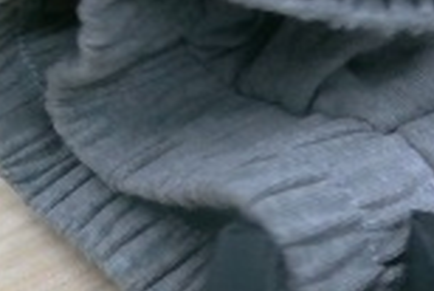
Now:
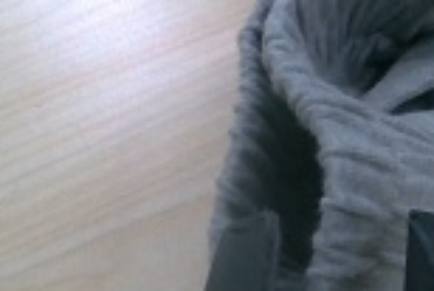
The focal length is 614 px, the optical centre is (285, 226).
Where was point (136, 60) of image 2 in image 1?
hidden
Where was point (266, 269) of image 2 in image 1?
on the gripper
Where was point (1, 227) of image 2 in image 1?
out of view
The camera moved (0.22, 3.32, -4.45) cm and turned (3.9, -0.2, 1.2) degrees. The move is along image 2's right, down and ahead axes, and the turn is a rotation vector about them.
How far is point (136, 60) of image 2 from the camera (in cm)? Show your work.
Same point in image 1: hidden, so can't triangulate
Depth by eye ≈ 21.1 cm
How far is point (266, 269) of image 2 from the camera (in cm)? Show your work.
Same point in image 1: it moves with the camera, so can't triangulate
Depth by eye ≈ 8.7 cm
